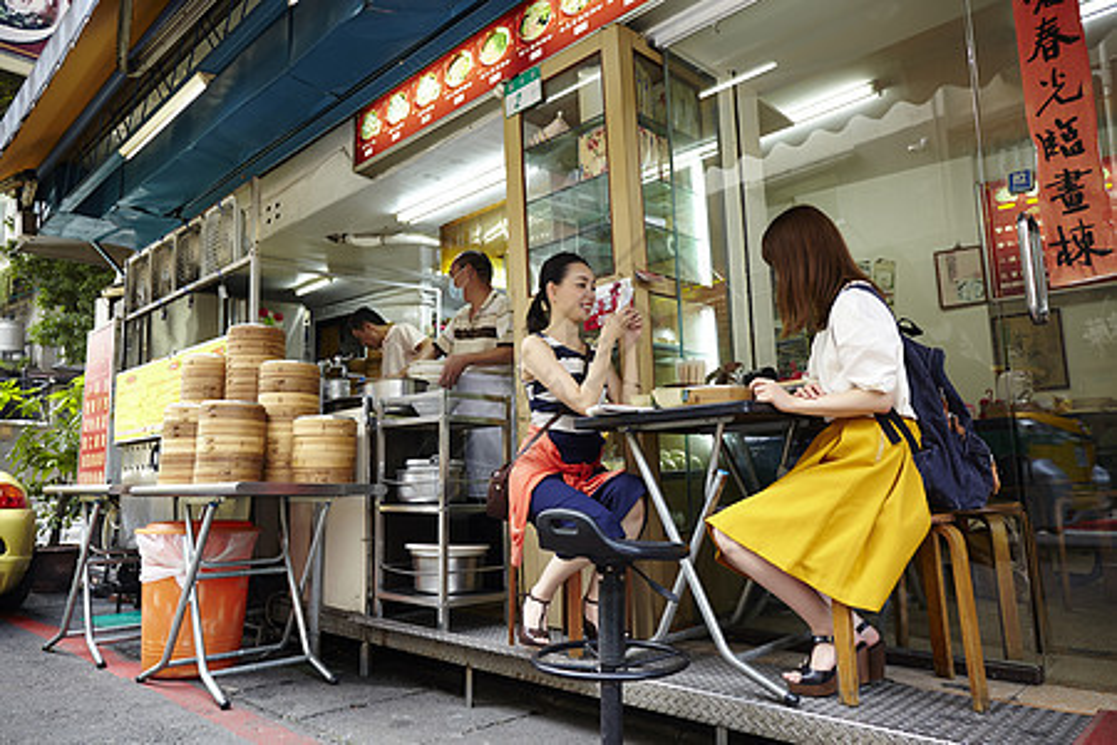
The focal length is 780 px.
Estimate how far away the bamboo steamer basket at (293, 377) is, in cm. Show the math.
Endpoints: (258, 377), (320, 377)
Actual size ≈ 34.2 cm
Size in pixels = 320 − 258 = 62 px
Distance = focal length × actual size / size in pixels = 780 × 34.2 / 62 = 430.3 cm
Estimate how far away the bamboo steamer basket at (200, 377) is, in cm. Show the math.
Endpoints: (202, 353), (202, 401)
Actual size ≈ 28.4 cm
Size in pixels = 401 − 353 = 48 px
Distance = focal length × actual size / size in pixels = 780 × 28.4 / 48 = 461.5 cm
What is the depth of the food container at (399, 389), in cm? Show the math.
Endpoints: (365, 391), (426, 384)
Actual size ≈ 34.3 cm
Size in pixels = √((426 − 365)² + (391 − 384)²) = 61 px
Distance = focal length × actual size / size in pixels = 780 × 34.3 / 61 = 438.6 cm
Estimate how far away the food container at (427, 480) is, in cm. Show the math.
Endpoints: (398, 480), (465, 480)
Actual size ≈ 34.2 cm
Size in pixels = 465 − 398 = 67 px
Distance = focal length × actual size / size in pixels = 780 × 34.2 / 67 = 398.1 cm
